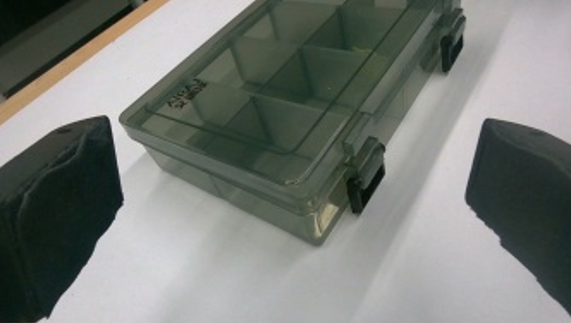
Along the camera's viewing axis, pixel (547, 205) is 7.2 cm out.
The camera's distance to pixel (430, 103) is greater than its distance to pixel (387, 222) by 4.7 cm.
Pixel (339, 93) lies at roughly 17.4 cm from the camera.
